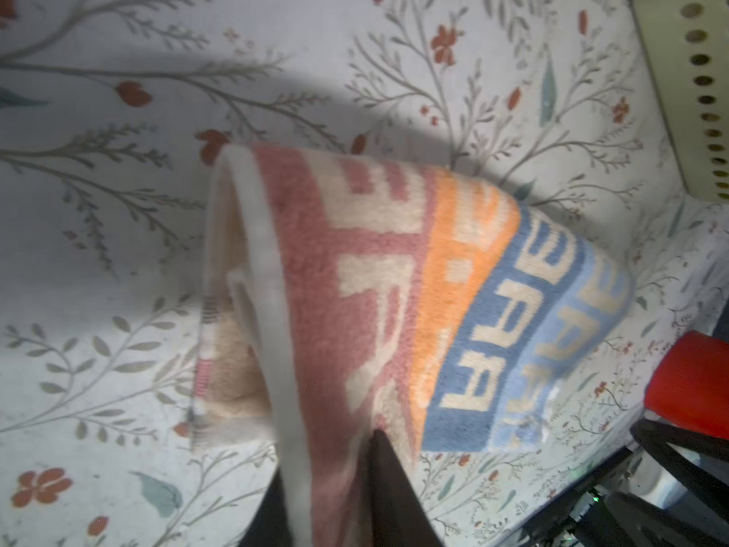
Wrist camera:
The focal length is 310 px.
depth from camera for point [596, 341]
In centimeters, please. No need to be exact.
22 centimeters.
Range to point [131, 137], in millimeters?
84 millimeters.
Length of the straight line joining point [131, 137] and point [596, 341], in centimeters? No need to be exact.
27 centimeters.
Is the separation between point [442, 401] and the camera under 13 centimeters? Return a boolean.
False
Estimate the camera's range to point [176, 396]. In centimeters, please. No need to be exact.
11 centimeters.
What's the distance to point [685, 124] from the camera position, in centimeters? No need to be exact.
21 centimeters.
